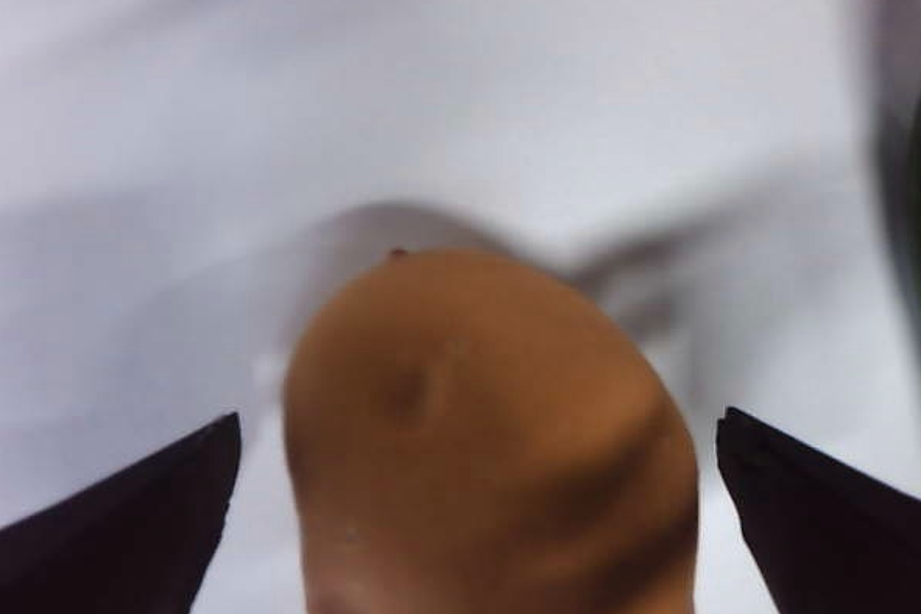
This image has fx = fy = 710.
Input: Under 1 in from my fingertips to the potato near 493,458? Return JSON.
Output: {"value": false}
